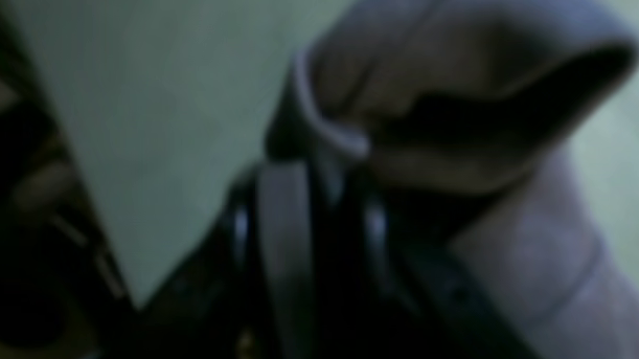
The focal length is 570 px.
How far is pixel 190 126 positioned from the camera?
275mm

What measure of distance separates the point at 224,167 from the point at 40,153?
3.245ft

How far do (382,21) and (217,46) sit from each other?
18.8cm

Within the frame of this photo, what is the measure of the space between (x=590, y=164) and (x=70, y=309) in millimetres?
1038

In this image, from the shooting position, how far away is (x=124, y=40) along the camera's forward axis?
30.0 cm

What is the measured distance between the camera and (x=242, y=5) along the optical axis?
29.9 cm

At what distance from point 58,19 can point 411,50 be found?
255mm

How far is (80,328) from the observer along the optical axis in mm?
1051

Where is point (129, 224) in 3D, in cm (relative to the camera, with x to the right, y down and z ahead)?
(-8.6, 2.1, 26.0)

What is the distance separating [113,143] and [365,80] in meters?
0.193

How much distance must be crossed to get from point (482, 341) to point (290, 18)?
24.5 centimetres

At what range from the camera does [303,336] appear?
99mm

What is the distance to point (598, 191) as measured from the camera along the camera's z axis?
9.39 inches

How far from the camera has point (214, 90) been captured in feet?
0.922

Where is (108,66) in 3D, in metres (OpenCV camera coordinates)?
(-0.105, -0.055, 0.295)

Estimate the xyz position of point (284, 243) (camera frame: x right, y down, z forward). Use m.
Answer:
(-0.006, 0.011, 0.099)

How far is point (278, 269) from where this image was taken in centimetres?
9.8

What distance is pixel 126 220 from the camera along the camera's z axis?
0.261 metres
